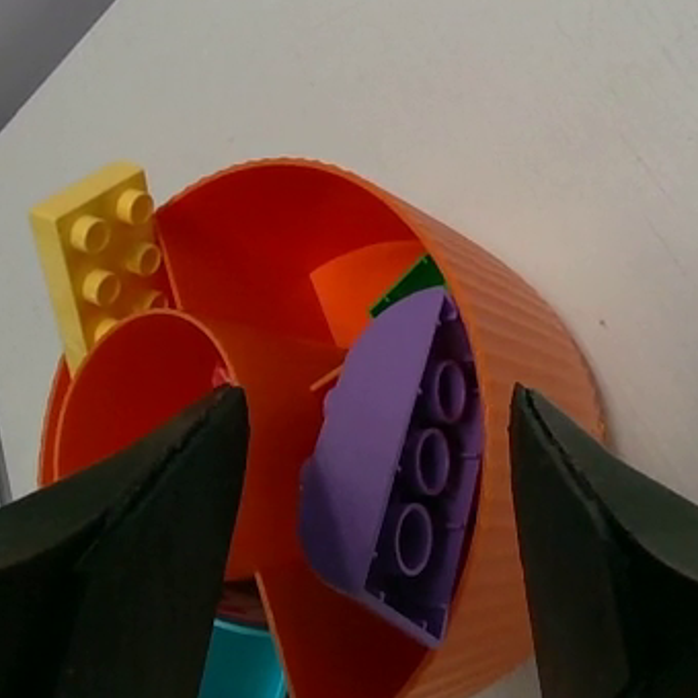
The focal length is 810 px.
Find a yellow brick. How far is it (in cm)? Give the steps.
Pixel: (97, 249)
Edge pixels: (47, 279), (158, 249)
Apparent span = √((158 − 47)² + (279 − 249)²) = 115 px
Real span ≈ 3.0 cm
Distance from the camera = focal length × real span / apparent span = 810 × 3.0 / 115 = 21.1 cm
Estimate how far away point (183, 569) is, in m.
0.109
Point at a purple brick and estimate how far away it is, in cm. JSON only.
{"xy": [391, 479], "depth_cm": 14.3}
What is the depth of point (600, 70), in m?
0.266
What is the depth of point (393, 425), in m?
0.149
